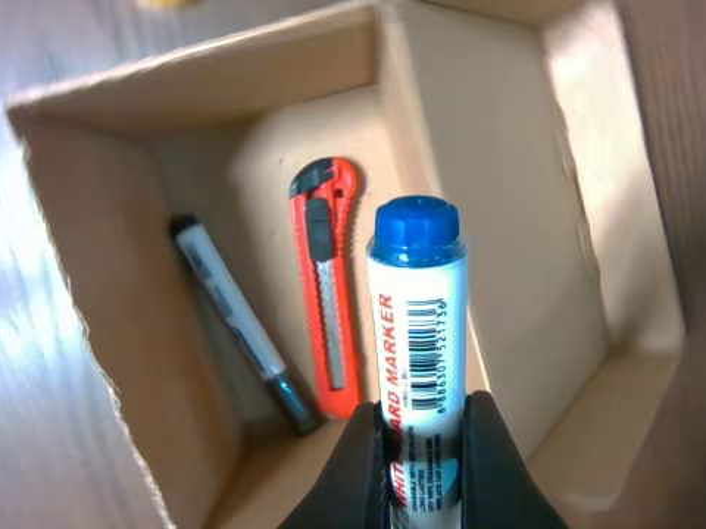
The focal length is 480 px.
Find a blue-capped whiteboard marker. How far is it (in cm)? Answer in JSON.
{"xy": [418, 318], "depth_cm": 7.4}
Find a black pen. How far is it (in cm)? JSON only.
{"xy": [237, 331], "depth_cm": 26.7}
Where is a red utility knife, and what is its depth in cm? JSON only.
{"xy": [327, 294], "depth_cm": 27.4}
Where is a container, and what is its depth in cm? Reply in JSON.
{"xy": [605, 206], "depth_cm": 28.0}
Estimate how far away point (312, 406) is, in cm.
28.7
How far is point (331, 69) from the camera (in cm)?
21.9
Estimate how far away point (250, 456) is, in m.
0.28
